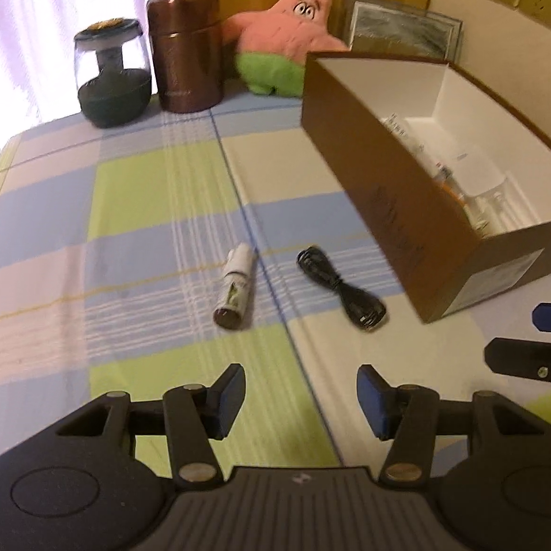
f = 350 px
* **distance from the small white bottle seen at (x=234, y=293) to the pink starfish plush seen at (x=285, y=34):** 403 mm.
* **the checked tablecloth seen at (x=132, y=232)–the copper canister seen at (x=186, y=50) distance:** 288 mm.
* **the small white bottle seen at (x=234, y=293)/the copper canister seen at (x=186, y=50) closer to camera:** The small white bottle.
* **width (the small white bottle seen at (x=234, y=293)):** 26 mm.
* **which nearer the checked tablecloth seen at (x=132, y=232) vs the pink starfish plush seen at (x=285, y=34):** The checked tablecloth.
